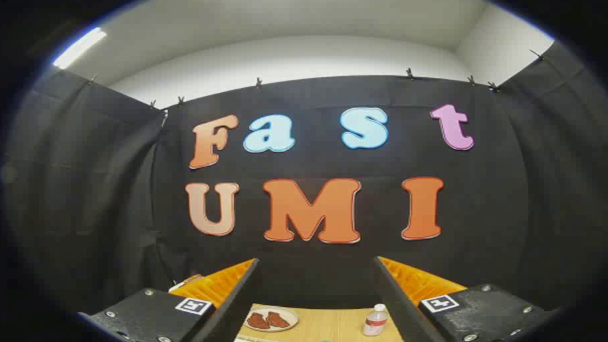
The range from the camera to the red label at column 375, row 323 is 39 cm.
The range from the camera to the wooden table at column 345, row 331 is 46 cm.
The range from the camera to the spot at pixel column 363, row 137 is 75 cm.
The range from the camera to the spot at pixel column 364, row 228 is 67 cm.
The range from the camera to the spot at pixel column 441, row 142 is 69 cm.
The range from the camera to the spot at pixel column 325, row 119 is 79 cm.
